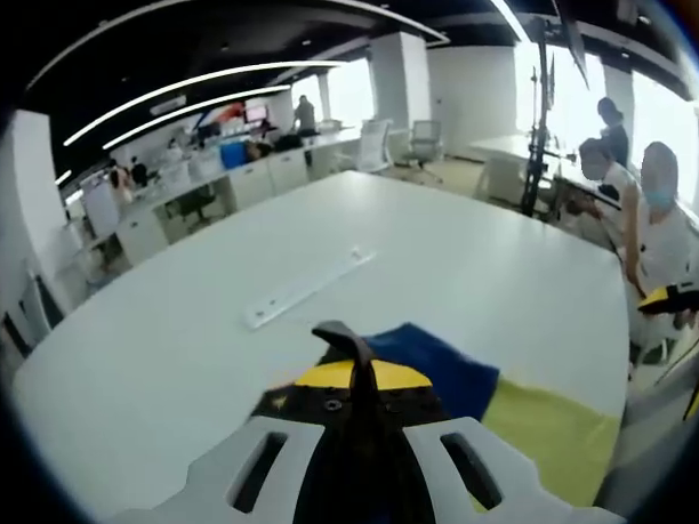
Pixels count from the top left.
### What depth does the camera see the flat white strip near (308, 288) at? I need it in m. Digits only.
0.449

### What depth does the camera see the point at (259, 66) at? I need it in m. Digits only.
3.689

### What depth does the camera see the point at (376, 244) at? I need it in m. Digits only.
0.548

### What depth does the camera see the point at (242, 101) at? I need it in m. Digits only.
6.593

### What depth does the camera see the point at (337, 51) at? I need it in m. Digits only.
4.064

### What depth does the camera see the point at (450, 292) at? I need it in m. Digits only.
0.391

